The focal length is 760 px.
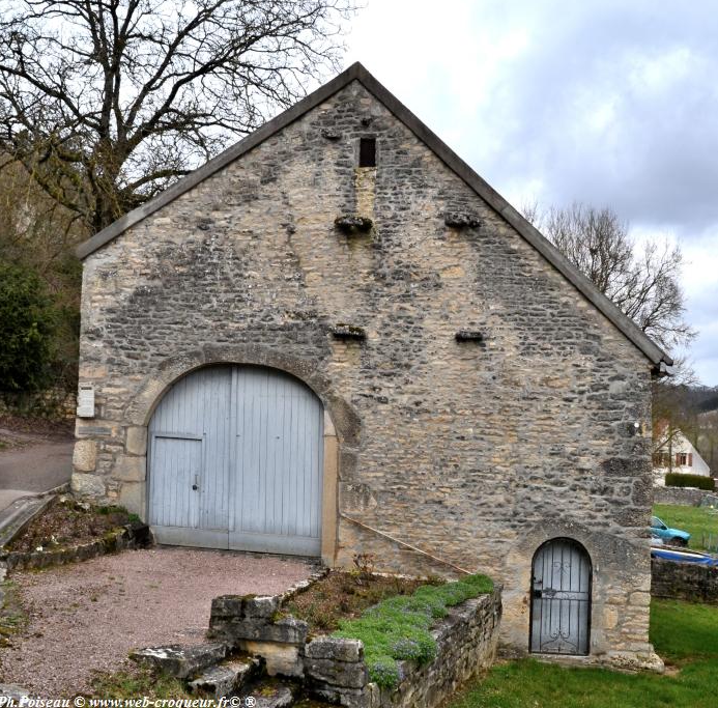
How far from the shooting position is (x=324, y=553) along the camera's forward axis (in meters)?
10.2

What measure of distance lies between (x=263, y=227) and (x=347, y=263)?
130 centimetres

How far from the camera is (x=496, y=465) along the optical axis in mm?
9926

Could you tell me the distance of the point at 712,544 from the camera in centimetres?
2208

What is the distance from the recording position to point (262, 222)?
1054 centimetres

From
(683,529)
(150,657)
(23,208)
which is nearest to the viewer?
(150,657)

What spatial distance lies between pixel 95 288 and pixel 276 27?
26.8 feet

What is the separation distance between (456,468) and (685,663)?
4248 millimetres

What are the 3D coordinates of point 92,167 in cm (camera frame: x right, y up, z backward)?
(-506, 354, -1440)

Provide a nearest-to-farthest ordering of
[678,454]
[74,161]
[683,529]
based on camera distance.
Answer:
[74,161] → [683,529] → [678,454]

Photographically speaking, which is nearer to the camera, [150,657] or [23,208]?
[150,657]

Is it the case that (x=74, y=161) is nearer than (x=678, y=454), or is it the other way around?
(x=74, y=161)

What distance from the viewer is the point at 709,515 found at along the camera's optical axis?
31821 millimetres

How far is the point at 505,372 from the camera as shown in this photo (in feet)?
32.7

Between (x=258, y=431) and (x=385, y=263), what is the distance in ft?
9.68

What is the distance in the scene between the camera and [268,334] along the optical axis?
1049 centimetres

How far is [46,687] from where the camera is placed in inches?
197

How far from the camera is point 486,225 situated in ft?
33.0

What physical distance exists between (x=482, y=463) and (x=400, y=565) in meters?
1.72

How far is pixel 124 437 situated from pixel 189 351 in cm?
153

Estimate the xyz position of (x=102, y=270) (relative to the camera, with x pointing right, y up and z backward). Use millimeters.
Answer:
(-3678, 1202, -10854)

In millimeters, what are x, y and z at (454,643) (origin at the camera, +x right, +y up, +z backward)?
(955, -2896, -7608)
